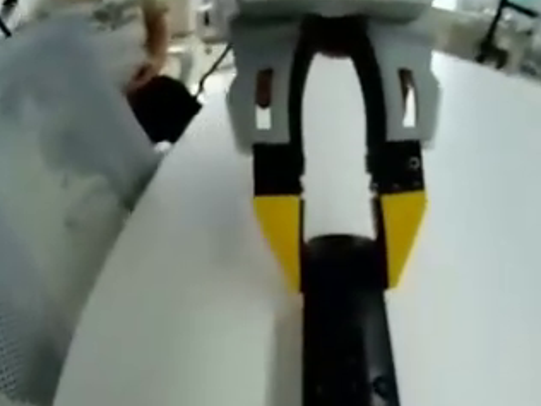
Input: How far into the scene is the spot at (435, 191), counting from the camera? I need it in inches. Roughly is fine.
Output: 11 in
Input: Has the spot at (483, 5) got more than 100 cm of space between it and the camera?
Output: Yes
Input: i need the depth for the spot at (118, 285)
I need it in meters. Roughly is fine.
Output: 0.20 m
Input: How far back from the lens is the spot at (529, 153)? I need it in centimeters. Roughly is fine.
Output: 34 cm
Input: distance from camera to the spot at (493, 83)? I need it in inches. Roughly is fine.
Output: 21 in
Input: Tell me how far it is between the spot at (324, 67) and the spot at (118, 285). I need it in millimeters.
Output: 393 mm
